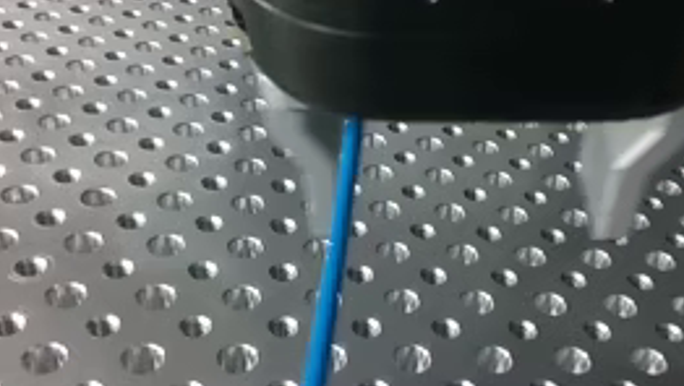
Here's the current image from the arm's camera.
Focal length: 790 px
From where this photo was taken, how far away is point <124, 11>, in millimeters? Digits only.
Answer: 334
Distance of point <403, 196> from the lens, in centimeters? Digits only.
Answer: 24.1
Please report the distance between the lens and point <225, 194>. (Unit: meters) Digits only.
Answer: 0.234
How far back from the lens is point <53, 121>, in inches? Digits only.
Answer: 10.3
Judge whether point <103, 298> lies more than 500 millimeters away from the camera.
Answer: no
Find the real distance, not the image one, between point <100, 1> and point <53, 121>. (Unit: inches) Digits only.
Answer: 3.9
